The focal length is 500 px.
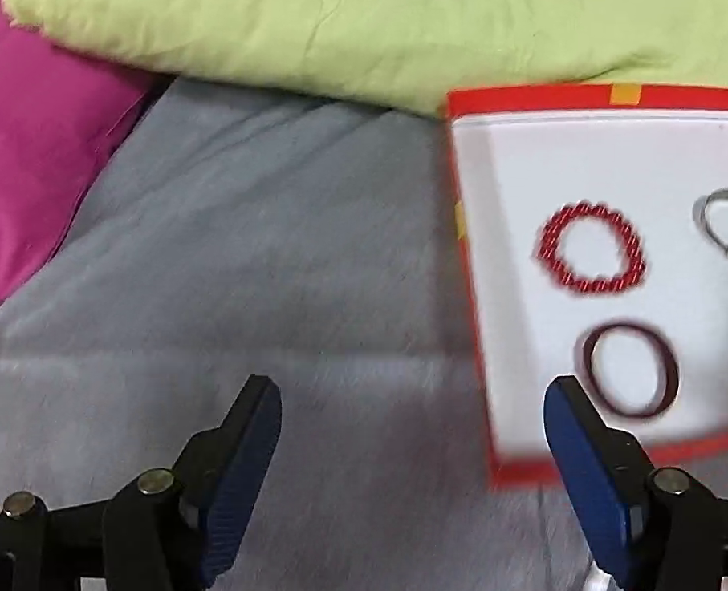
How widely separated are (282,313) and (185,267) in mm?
77

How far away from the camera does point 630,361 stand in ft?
0.654

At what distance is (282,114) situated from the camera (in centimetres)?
37.1

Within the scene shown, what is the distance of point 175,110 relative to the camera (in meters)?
0.385

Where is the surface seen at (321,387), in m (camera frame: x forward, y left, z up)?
(0.226, 0.020, -0.043)

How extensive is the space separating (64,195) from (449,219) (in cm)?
29.7

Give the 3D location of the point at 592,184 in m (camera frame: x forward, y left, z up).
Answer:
(0.275, -0.141, 0.067)

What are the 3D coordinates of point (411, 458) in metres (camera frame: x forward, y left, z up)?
(0.199, -0.019, -0.069)

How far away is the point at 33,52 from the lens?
0.314 meters

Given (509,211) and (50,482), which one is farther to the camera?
(509,211)

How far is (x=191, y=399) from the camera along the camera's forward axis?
0.757ft

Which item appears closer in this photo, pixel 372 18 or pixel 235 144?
pixel 372 18

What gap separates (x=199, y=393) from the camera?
0.762 ft

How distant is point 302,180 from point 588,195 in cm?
18.5

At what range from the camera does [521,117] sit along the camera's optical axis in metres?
0.325

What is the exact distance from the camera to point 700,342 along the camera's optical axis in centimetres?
19.7

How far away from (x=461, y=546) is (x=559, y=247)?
161 millimetres

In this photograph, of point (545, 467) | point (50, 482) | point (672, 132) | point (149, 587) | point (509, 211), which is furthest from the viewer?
point (672, 132)

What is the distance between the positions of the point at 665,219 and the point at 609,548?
0.240 metres

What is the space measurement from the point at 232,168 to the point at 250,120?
5.8 cm

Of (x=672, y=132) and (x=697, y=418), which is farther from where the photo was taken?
(x=672, y=132)

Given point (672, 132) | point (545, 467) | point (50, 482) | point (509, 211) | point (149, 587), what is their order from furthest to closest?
point (672, 132) > point (509, 211) > point (50, 482) > point (545, 467) > point (149, 587)

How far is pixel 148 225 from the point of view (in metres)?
0.315
